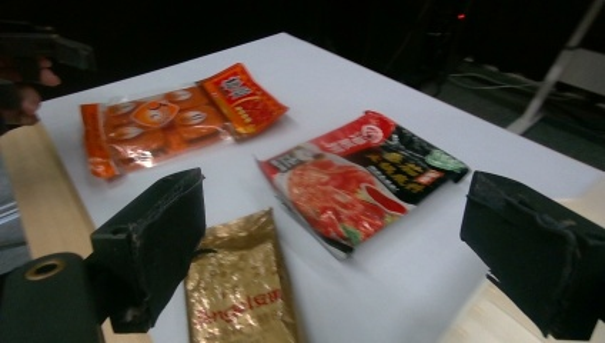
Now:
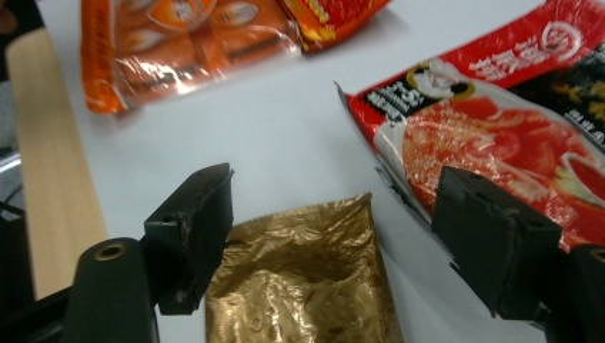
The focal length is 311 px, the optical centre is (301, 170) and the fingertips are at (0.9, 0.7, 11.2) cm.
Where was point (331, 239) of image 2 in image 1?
[253, 234]
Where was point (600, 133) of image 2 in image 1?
[383, 176]
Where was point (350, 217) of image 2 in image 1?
[262, 220]
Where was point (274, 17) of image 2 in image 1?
[217, 120]
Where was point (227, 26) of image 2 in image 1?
[186, 124]
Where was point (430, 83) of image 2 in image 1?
[302, 154]
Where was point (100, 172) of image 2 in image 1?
[97, 214]
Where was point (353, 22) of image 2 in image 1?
[265, 122]
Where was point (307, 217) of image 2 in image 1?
[239, 224]
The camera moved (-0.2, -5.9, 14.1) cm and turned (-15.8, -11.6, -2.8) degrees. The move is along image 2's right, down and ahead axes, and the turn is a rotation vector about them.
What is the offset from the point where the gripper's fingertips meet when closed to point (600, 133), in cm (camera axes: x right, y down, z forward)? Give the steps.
Match in image 1: (383, 176)
Lens distortion: small
Corrected for the turn = (383, 176) rotated by (15.8, 11.6, 2.8) degrees = (461, 91)
Parallax in x = 461 − 600 = -139 px
Pixels from centre = 461 − 301 = 160 px
Depth = (focal length × move right − pixels from centre × move ahead) ÷ parallax = (311 × (-0.2) − 160 × 14.1) ÷ (-139) = (-62.2 − 2256) ÷ (-139) = -2318.2 ÷ (-139) = 16.7 cm
Right of the camera = (x − centre x) × depth ÷ focal length = (600 − 301) × 16.7 ÷ 311 = 16.1 cm
Down from the camera = (y − centre y) × depth ÷ focal length = (133 − 170) × 16.7 ÷ 311 = -2.0 cm
From the fingertips = (right, down, depth) − fingertips = (16.1, -2.0, 16.7) − (0.9, 0.7, 11.2) = (15.2, -2.7, 5.5) cm
Would closing now pinch that exact spot? no
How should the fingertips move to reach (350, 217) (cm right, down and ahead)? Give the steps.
Match in image 1: (262, 220)
Lens distortion: small
Corrected for the turn = (262, 220) rotated by (15.8, 11.6, 2.8) degrees = (325, 133)
Parallax in y = 133 − 217 = -84 px
Pixels from centre = 133 − 170 = -37 px
Depth = (focal length × move down − pixels from centre × move ahead) ÷ parallax = (311 × (-5.9) − (-37) × 14.1) ÷ (-84) = (-1834.9 − (-521.7)) ÷ (-84) = -1313.2 ÷ (-84) = 15.6 cm
Right of the camera = (x − centre x) × depth ÷ focal length = (350 − 301) × 15.6 ÷ 311 = 2.5 cm
Down from the camera = (y − centre y) × depth ÷ focal length = (217 − 170) × 15.6 ÷ 311 = 2.4 cm
From the fingertips = (right, down, depth) − fingertips = (2.5, 2.4, 15.6) − (0.9, 0.7, 11.2) = (1.6, 1.7, 4.4) cm
Would closing now pinch that exact spot? no
